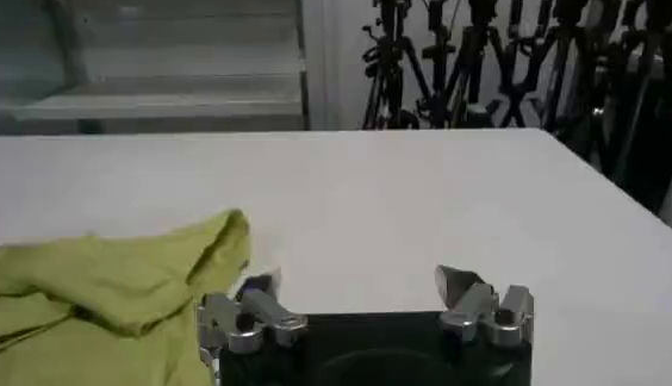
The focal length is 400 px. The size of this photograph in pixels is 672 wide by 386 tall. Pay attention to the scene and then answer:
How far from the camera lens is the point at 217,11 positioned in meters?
1.387

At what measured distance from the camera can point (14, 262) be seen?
0.377 metres

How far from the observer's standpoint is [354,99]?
1.610 meters

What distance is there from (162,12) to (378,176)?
4.114 ft

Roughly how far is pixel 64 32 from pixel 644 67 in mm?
1920

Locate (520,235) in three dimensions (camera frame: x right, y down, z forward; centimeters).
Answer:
(18.7, 4.3, 39.1)

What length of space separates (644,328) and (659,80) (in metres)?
1.174

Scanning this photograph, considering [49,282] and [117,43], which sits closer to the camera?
[49,282]

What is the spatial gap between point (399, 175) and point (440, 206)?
95 millimetres

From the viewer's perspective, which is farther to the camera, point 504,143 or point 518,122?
point 518,122

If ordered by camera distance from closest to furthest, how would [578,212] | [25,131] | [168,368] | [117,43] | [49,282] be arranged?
[168,368] → [49,282] → [578,212] → [25,131] → [117,43]

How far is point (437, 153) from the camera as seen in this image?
0.596 meters

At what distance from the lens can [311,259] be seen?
375mm

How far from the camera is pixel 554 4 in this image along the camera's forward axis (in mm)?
1259

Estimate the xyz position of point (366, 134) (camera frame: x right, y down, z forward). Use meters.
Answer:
(0.053, -0.102, 0.685)

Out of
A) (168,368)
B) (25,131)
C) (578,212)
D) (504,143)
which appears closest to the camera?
(168,368)

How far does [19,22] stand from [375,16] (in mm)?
1178

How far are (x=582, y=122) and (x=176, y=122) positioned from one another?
54.26 inches

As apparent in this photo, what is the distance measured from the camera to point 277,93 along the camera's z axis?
47.95 inches

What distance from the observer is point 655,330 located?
27.4cm

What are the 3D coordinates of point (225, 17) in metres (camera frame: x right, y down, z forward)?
(-0.383, -0.613, 1.393)

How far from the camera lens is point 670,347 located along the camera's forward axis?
26.0 cm

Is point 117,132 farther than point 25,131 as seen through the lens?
Yes
